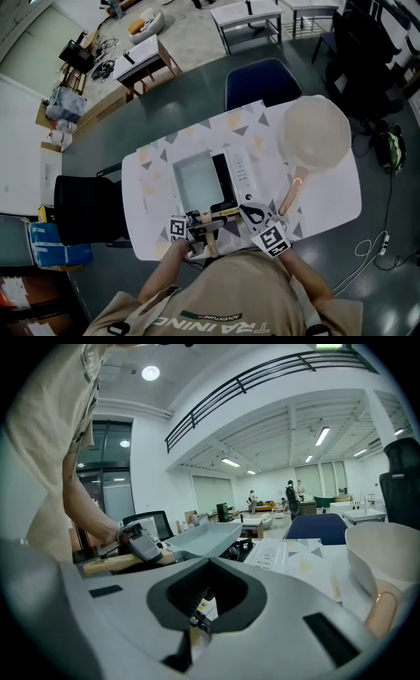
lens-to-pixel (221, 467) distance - 14.9 feet
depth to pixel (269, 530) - 9.2 feet
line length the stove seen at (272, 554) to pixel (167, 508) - 11.5 feet
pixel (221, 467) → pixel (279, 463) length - 9.5 feet
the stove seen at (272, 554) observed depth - 0.6 feet
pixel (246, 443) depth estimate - 8.5 feet
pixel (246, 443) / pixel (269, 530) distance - 9.2 feet
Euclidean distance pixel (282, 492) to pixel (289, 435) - 10.8 feet
